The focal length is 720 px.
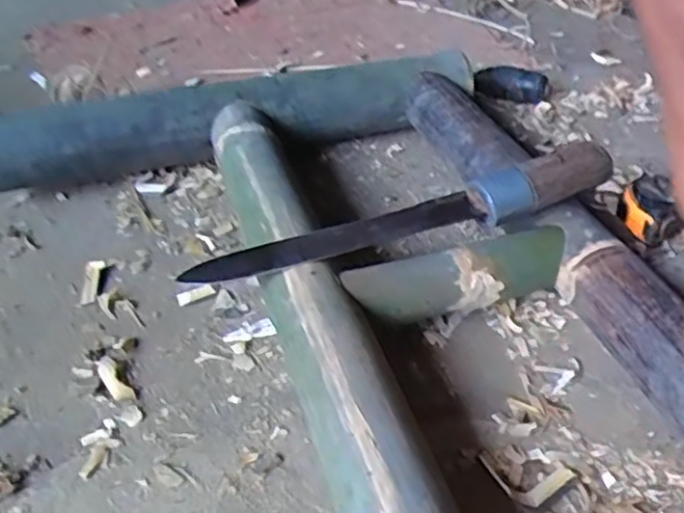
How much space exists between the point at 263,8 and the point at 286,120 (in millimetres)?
466

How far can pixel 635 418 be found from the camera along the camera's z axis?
443mm

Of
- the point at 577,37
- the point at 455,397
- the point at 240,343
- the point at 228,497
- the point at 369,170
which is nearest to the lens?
the point at 228,497

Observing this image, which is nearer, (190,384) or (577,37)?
(190,384)

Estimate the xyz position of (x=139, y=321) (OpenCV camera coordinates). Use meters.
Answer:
(-0.152, 0.049, 0.547)

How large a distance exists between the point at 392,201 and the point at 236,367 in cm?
22.6

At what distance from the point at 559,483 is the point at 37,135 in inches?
20.94

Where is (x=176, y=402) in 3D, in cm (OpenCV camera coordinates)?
(-10.9, 9.7, 47.9)

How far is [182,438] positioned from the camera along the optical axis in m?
0.454

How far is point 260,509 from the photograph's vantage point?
0.412 metres

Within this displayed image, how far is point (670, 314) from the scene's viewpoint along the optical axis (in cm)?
42.3

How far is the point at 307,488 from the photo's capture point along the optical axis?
42.0 cm

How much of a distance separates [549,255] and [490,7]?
2.078 feet

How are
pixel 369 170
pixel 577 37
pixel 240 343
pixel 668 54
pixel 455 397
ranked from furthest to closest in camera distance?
1. pixel 577 37
2. pixel 369 170
3. pixel 240 343
4. pixel 455 397
5. pixel 668 54

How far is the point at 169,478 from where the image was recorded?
43.1 centimetres

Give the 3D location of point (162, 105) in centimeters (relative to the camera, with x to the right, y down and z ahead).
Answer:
(-16.7, -14.1, 67.7)

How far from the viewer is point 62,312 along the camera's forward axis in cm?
56.4

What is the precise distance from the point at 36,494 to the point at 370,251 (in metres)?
0.252

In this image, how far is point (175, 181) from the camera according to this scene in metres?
0.703

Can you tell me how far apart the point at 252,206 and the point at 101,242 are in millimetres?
166

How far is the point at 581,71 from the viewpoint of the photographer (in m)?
0.832

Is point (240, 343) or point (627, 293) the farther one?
point (240, 343)

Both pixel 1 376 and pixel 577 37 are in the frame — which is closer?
pixel 1 376
